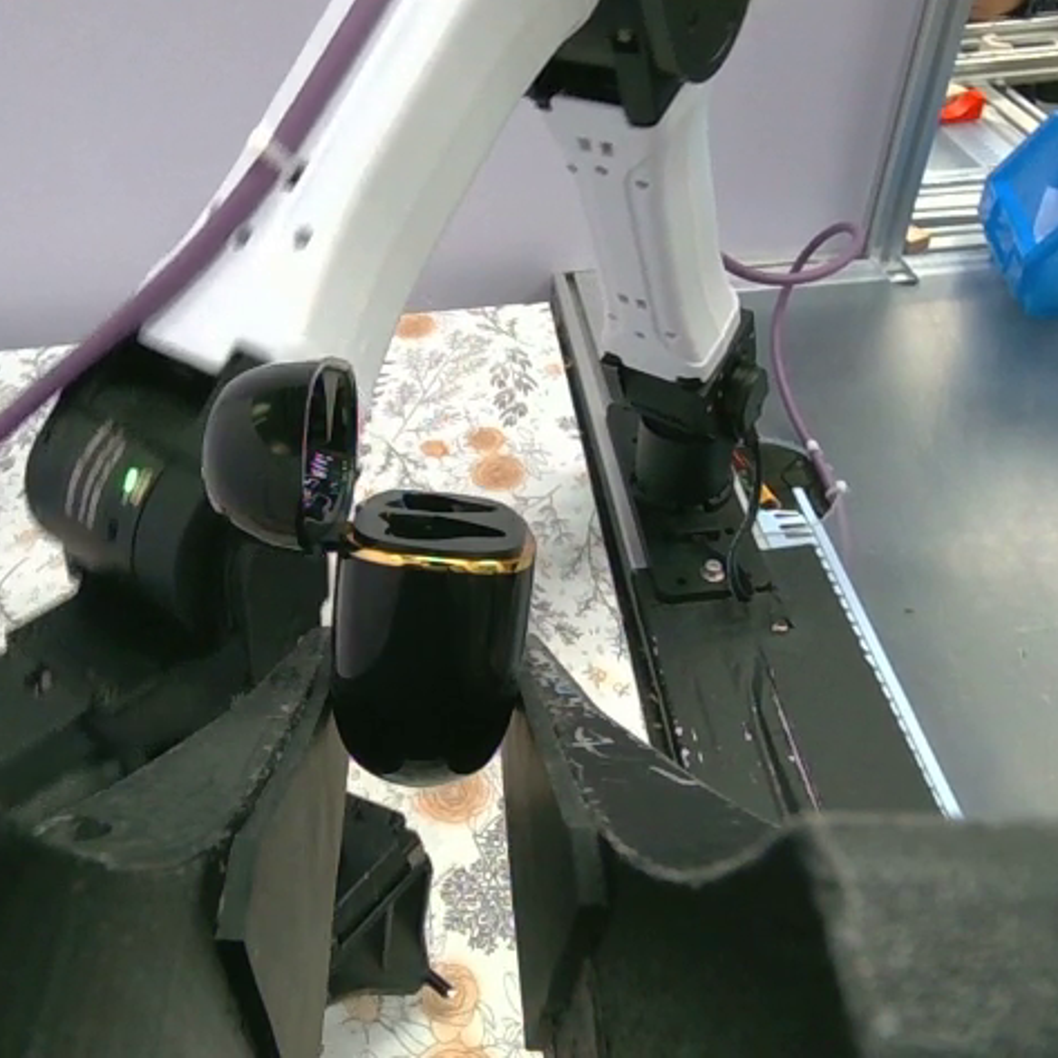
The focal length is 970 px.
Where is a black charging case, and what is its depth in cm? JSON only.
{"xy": [428, 634], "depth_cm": 10.2}
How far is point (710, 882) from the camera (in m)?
0.043
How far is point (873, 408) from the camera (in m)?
0.711
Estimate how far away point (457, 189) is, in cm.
28.9
